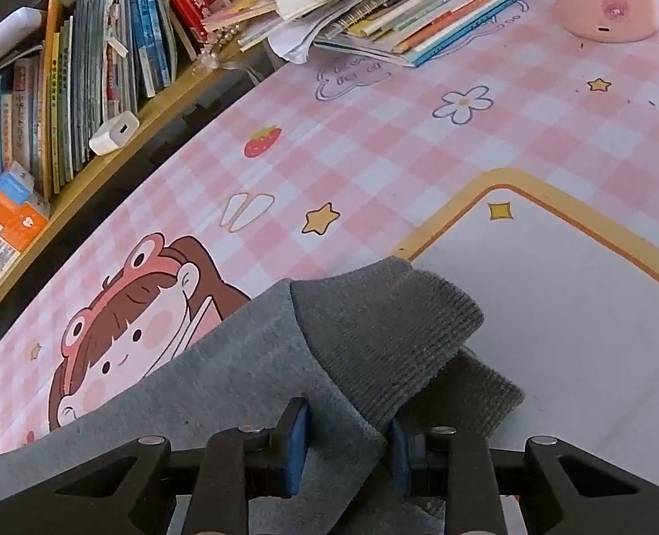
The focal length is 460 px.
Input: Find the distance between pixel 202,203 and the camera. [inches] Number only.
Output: 14.7
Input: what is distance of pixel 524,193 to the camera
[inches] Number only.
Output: 8.8
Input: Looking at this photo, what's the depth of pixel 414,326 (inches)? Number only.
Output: 5.8
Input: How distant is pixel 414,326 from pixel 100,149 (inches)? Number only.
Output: 18.2
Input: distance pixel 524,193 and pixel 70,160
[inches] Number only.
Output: 20.0
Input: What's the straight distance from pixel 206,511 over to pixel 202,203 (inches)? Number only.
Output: 13.2
